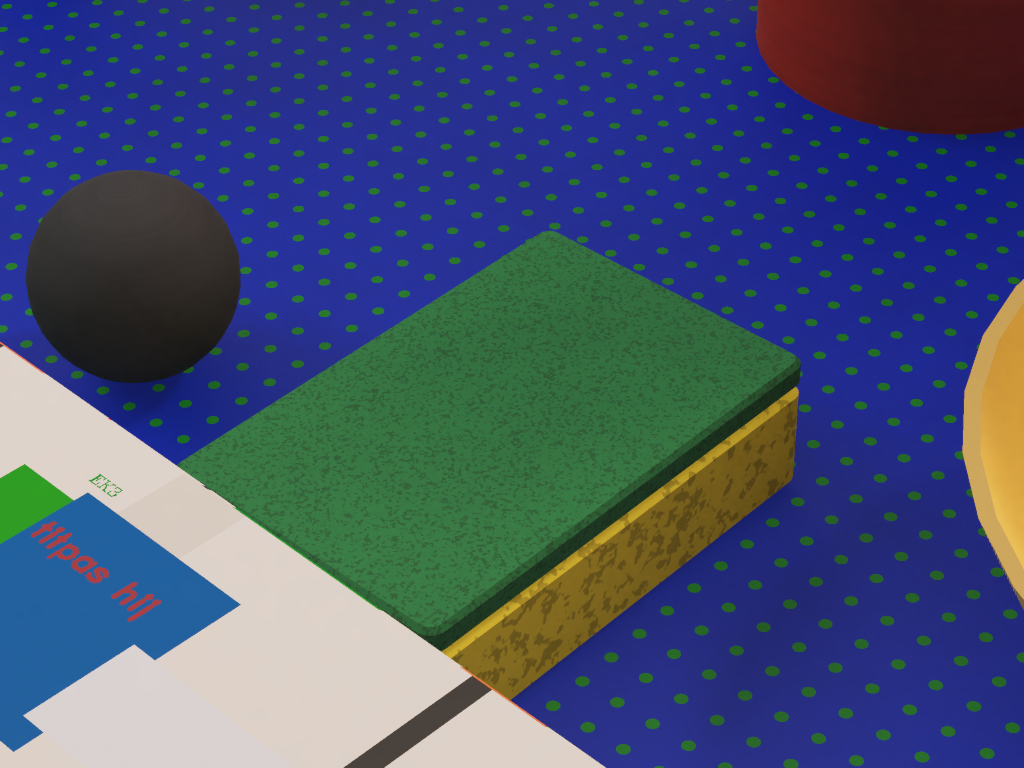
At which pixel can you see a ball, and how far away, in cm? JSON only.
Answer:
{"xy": [133, 276], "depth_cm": 50.2}

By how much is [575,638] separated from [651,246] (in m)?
0.130

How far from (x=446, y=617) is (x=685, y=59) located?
0.775 feet

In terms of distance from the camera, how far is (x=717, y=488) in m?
0.479

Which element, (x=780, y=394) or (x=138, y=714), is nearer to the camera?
(x=138, y=714)

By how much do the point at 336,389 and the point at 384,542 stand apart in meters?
0.044

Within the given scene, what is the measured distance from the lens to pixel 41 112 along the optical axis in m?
0.613

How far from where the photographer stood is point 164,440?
20.32 inches

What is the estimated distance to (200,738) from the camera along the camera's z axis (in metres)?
0.316

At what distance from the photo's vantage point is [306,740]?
316 millimetres

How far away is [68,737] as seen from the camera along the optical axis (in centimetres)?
31.7

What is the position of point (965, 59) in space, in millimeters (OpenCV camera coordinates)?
(103, -74, 587)

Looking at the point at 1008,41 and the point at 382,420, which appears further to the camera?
the point at 1008,41

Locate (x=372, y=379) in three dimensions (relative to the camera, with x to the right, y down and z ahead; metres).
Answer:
(-0.026, -0.001, 0.481)

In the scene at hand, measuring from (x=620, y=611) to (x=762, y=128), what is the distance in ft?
0.560

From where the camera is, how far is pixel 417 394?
47.7 centimetres

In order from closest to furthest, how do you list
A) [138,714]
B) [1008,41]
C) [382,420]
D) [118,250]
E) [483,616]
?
[138,714]
[483,616]
[382,420]
[118,250]
[1008,41]

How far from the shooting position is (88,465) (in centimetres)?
35.7
